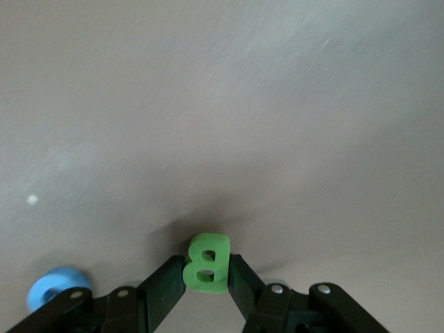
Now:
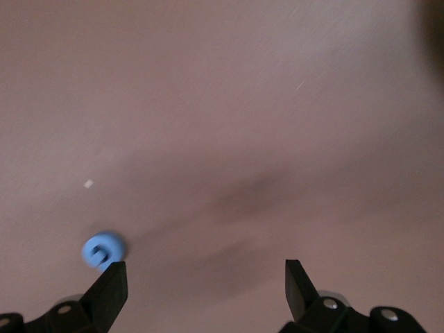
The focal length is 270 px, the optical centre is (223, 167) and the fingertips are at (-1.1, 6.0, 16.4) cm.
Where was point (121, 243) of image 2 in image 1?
[85, 283]
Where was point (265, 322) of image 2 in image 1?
out of view
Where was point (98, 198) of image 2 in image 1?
[49, 219]
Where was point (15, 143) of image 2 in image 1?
out of view
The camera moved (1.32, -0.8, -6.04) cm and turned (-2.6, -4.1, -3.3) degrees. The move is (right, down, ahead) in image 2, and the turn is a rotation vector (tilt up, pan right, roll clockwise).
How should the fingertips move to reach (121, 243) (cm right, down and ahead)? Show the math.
Same point in image 1: (85, 283)
Lens distortion: small
Corrected for the turn = (85, 283) rotated by (2.6, 4.1, 3.3) degrees = (105, 258)
Disparity in x = 105 - 121 = -16 px
Pixels from centre = 105 - 223 = -118 px
Depth = (focal length * move right - pixels from centre * move ahead) / disparity = (270 * 1.32 - (-118) * (-6.04)) / (-16) = (356.4 - 712.72) / (-16) = -356.32 / (-16) = 22.3 cm
Right of the camera = (x - centre x) * depth / focal length = (121 - 223) * 22.3 / 270 = -8.4 cm
Down from the camera = (y - centre y) * depth / focal length = (243 - 167) * 22.3 / 270 = 6.3 cm
From the fingertips = (right, down, depth) - fingertips = (-8.4, 6.3, 22.3) - (-1.1, 6.0, 16.4) = (-7.3, 0.3, 5.9) cm
Would closing now pinch that exact spot? no
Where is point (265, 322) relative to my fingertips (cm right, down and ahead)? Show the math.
Same point in image 1: out of view, so can't triangulate
Estimated depth ≈ 23.4 cm
Right of the camera ≈ 3.7 cm
Down from the camera ≈ 13.6 cm
From the fingertips = (right, down, depth) - fingertips = (3.7, 13.6, 23.4) - (-1.1, 6.0, 16.4) = (4.8, 7.6, 7.0) cm
Would closing now pinch that exact spot? no
